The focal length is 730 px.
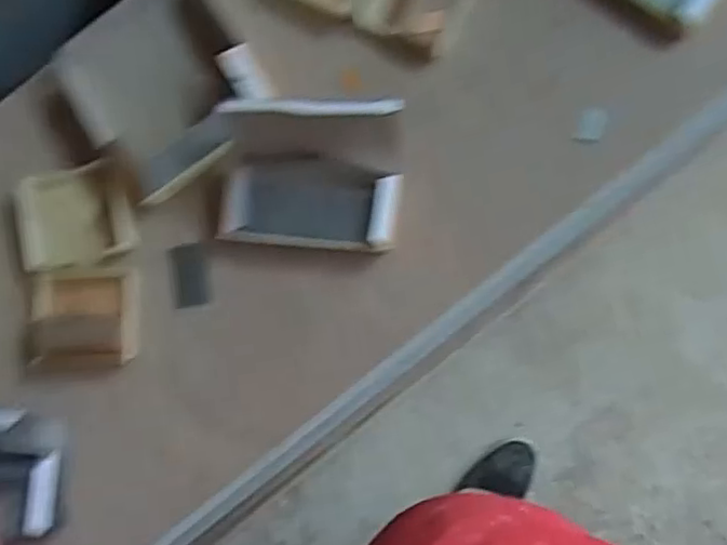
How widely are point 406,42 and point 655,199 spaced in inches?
37.25

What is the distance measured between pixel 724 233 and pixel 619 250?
0.206 meters

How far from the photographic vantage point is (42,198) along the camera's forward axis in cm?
55.1

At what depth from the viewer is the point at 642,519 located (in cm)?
127.8

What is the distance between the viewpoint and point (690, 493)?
4.219 feet

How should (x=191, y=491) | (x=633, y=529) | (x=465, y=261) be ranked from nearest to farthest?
(x=191, y=491), (x=465, y=261), (x=633, y=529)

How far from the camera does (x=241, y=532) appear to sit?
4.467 ft

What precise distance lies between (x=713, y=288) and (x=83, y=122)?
45.79 inches

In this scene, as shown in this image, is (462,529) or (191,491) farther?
(462,529)

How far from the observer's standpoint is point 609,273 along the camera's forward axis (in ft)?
4.302

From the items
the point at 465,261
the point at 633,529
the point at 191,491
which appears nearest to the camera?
the point at 191,491

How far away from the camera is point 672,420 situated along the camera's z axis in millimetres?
1305

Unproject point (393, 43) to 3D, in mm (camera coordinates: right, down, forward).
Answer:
(22, -170, 534)

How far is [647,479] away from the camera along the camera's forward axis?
1.294 metres

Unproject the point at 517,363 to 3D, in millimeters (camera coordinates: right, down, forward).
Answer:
(280, 165, 1318)

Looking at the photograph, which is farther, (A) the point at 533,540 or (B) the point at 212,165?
(A) the point at 533,540

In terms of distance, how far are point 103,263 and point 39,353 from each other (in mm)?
79

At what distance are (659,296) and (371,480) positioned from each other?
618mm

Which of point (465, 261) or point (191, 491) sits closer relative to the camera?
point (191, 491)

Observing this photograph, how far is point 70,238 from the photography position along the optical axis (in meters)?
0.557

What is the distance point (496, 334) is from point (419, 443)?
0.782 feet

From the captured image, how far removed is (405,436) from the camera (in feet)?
4.263

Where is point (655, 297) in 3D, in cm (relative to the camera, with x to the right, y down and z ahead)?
(53.0, 4.6, 132.0)
